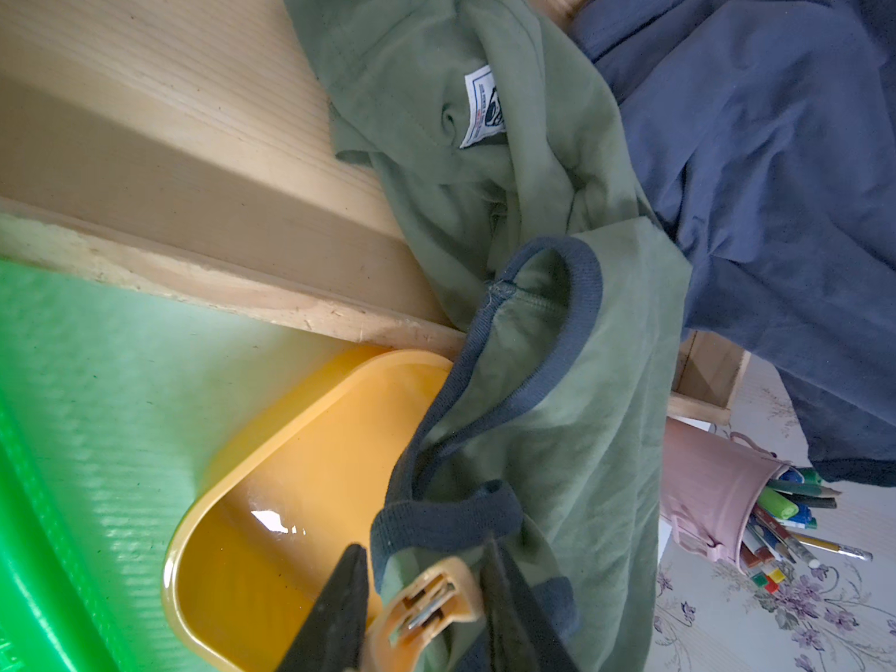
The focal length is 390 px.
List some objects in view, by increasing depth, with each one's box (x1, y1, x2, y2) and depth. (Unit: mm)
- green marker: [757, 487, 799, 520], 283 mm
- pink cup: [660, 418, 787, 566], 314 mm

